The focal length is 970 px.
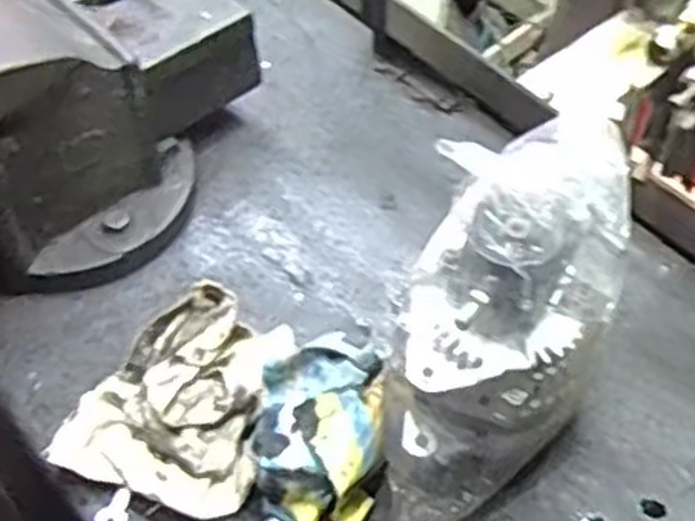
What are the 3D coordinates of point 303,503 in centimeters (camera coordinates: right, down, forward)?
(-3.5, 19.0, 74.9)

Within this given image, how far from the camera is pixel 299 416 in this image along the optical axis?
0.74 metres

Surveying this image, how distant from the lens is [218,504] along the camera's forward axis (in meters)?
0.79

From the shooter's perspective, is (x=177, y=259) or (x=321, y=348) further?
(x=177, y=259)

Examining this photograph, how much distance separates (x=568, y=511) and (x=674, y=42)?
0.37m

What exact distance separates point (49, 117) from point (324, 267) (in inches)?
11.54

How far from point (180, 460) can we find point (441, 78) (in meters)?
0.54

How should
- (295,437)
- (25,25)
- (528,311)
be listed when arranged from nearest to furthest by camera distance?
(528,311) → (295,437) → (25,25)

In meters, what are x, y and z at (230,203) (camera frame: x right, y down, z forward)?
(-0.119, -0.058, 0.988)

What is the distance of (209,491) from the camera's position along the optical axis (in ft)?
2.60

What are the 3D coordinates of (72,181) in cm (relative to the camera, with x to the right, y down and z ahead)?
(-25.0, -7.2, 88.1)

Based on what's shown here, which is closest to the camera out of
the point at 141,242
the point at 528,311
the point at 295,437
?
the point at 528,311

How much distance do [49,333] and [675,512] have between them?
0.57 m

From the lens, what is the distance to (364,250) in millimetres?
961

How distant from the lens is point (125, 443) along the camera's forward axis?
822 millimetres

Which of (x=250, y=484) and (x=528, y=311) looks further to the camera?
(x=250, y=484)

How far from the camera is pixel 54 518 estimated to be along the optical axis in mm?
1502

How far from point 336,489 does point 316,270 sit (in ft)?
0.90

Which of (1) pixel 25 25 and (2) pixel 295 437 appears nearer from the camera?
(2) pixel 295 437

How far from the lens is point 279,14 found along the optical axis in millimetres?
1200

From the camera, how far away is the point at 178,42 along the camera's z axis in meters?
0.93

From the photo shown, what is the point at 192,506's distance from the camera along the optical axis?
2.587ft

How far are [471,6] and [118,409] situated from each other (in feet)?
3.10
